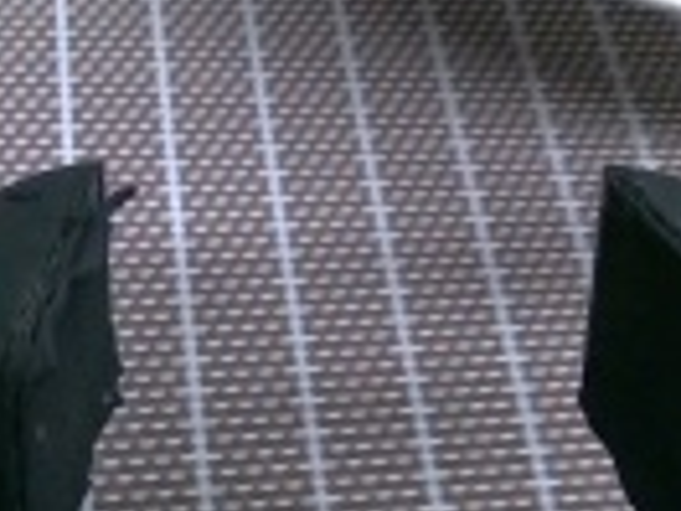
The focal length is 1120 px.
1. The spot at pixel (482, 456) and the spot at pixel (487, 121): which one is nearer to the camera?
the spot at pixel (482, 456)
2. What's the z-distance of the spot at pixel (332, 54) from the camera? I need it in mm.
151 mm
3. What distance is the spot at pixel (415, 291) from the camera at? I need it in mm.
137 mm
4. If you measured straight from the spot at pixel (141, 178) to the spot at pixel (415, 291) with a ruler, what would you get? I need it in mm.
36 mm
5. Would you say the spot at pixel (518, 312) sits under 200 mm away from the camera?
yes
